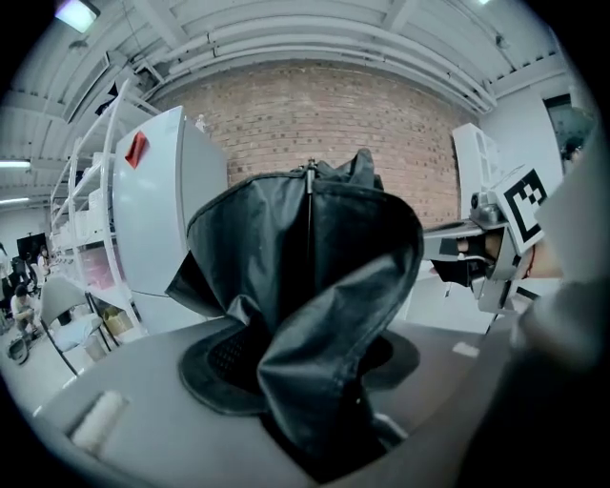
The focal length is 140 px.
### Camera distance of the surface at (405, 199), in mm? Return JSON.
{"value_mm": 1105}

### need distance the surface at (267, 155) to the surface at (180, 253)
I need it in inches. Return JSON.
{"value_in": 35.3}

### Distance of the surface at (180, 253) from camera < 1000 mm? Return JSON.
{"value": true}

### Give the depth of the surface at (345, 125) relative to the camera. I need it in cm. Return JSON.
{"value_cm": 97.0}

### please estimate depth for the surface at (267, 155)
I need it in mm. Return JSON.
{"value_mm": 989}

